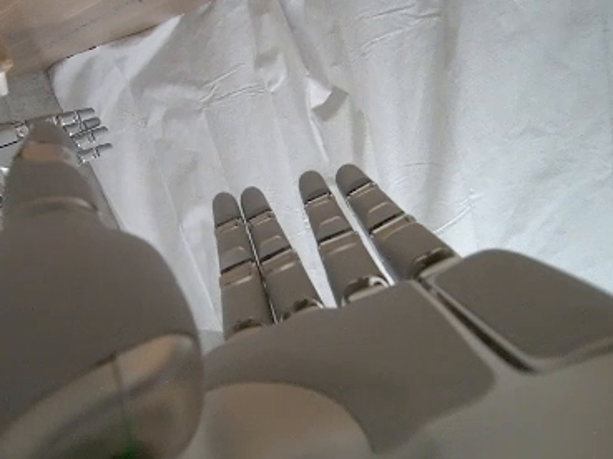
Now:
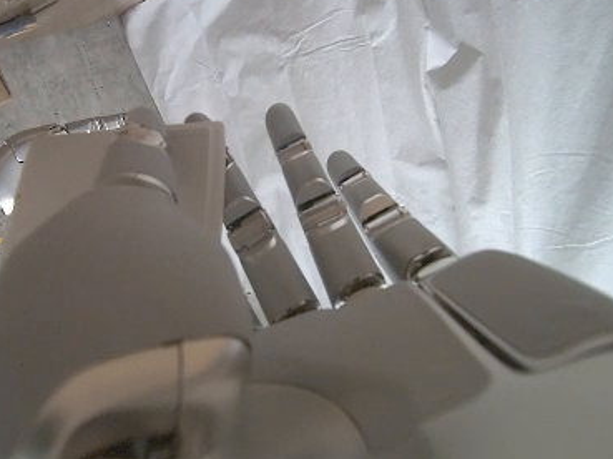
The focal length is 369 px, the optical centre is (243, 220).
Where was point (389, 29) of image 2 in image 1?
[281, 78]
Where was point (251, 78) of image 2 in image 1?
[173, 122]
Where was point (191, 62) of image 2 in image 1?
[117, 109]
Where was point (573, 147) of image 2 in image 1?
[417, 158]
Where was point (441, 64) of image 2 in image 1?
[321, 102]
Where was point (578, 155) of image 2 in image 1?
[421, 164]
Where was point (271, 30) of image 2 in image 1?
[188, 81]
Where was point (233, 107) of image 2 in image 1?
[158, 148]
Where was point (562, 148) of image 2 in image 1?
[410, 160]
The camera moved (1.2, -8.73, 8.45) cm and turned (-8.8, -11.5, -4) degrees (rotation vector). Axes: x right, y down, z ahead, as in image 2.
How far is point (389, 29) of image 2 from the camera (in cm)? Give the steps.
Same point in image 1: (281, 78)
Lens distortion: small, but non-square pixels can throw off triangulation
Depth ≈ 60.3 cm
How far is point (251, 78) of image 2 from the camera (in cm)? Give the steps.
Same point in image 1: (173, 122)
Lens distortion: small, but non-square pixels can throw off triangulation
Depth ≈ 81.8 cm
